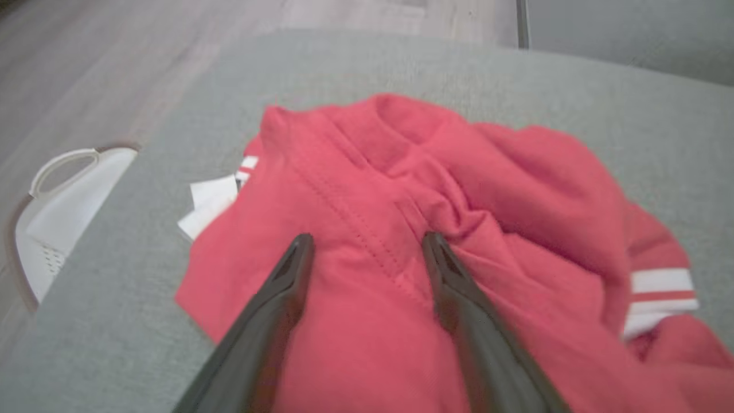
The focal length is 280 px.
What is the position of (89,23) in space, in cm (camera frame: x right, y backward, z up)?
(-100.8, -94.9, 71.1)

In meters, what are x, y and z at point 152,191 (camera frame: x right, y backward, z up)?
(-0.143, -0.184, 0.018)

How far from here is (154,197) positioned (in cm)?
18.1

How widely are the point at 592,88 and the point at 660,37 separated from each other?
24.5 centimetres

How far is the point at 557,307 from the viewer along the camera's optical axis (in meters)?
0.094

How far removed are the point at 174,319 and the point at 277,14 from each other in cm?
110.5

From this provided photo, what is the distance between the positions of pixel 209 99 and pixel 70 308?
0.570 ft

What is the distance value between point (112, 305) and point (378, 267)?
0.154 meters

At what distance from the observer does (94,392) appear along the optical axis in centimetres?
12.8

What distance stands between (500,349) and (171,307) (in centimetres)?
15.5

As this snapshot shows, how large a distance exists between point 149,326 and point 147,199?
0.086 meters

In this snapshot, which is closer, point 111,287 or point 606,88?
point 111,287

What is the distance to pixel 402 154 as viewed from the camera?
4.95 inches

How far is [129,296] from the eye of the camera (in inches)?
5.88

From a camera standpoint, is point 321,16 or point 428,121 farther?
point 321,16

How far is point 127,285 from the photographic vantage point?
0.153 m

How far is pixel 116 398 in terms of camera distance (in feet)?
0.410

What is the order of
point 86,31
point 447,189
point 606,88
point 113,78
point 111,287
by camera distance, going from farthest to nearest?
point 86,31 → point 113,78 → point 606,88 → point 111,287 → point 447,189

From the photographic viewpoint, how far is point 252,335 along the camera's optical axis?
6.7 centimetres

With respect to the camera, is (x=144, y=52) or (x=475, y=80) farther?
(x=144, y=52)

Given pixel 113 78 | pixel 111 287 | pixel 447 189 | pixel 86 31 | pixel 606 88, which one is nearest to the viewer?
pixel 447 189

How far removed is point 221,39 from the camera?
87.1 centimetres

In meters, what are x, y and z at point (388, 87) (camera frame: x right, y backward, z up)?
(0.017, -0.219, 0.103)
